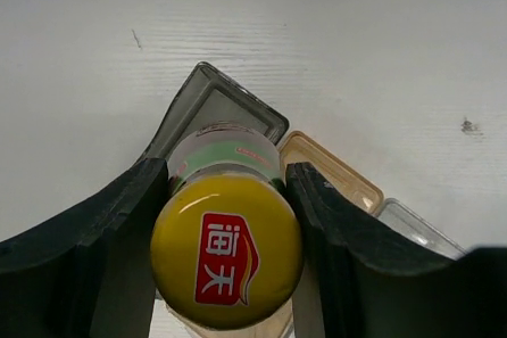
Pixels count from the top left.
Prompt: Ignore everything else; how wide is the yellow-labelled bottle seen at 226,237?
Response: The span of the yellow-labelled bottle seen at 226,237 from edge to edge is 3.1 centimeters.

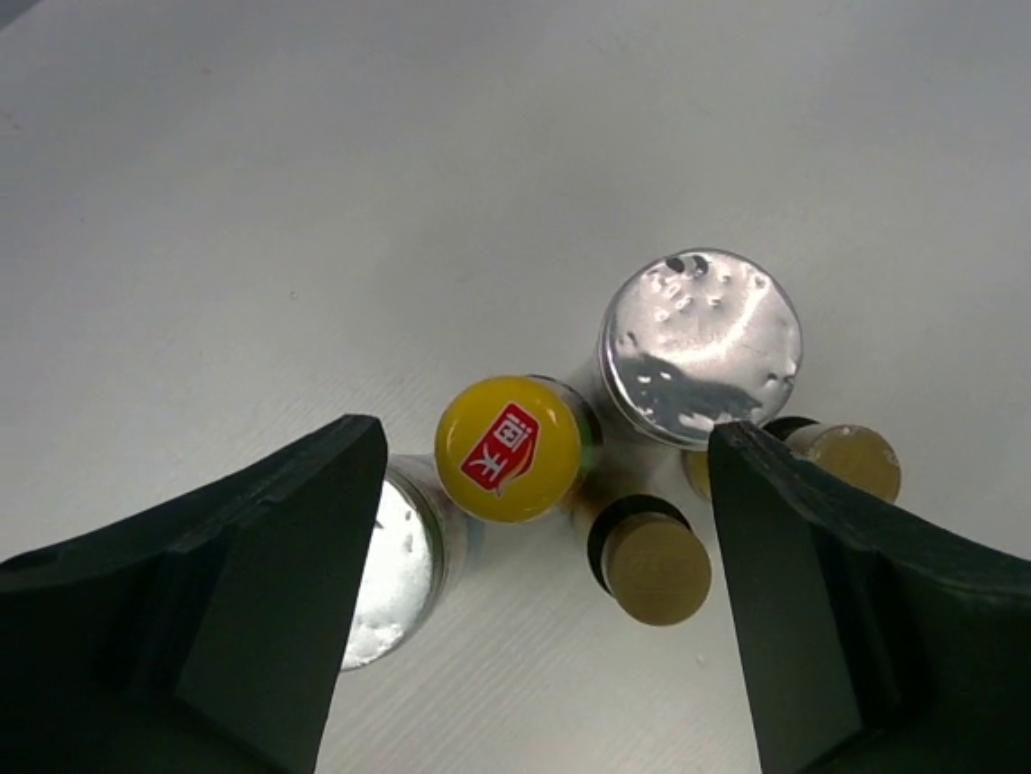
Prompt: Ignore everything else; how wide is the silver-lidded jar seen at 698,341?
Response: The span of the silver-lidded jar seen at 698,341 from edge to edge is 5.7 centimeters.

